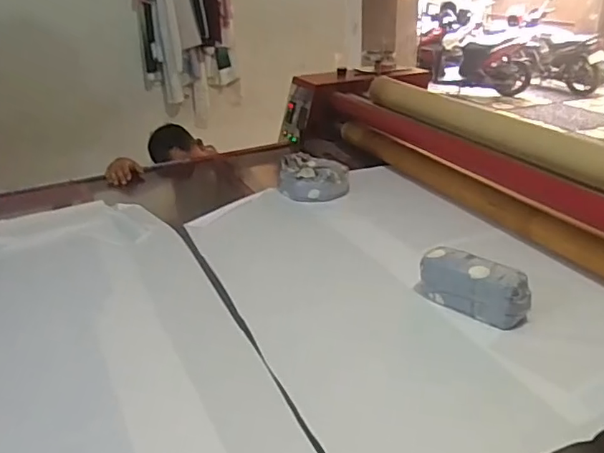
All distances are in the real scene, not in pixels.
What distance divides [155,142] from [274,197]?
742mm

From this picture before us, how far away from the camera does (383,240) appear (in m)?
1.516

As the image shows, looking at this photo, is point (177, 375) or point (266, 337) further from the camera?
point (266, 337)

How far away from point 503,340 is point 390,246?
0.466m

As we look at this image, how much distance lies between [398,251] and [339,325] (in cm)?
32.2

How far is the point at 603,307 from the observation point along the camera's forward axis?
46.59 inches

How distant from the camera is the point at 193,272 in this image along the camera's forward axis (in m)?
1.392

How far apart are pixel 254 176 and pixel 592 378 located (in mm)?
1786

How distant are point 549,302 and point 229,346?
71.9cm

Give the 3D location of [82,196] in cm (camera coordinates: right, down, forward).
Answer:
(-81.5, -11.1, 205.6)

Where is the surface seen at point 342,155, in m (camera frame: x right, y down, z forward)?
(0.175, -0.301, 2.277)

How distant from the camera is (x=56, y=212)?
185.9 centimetres

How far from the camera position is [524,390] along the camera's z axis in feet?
3.251

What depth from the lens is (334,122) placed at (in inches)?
94.12

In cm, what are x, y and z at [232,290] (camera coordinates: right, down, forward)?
(-17.0, 15.8, 133.4)

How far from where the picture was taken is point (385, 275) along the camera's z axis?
136.1 centimetres

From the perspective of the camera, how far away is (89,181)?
2.112 metres

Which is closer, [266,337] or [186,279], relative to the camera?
[266,337]

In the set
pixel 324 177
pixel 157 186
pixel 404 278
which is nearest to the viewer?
pixel 404 278

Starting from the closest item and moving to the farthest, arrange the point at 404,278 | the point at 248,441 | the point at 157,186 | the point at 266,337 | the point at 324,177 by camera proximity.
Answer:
the point at 248,441, the point at 266,337, the point at 404,278, the point at 324,177, the point at 157,186

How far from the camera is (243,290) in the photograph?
1.337 metres

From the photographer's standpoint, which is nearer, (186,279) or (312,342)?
(312,342)

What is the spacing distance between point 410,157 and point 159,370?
1374 millimetres
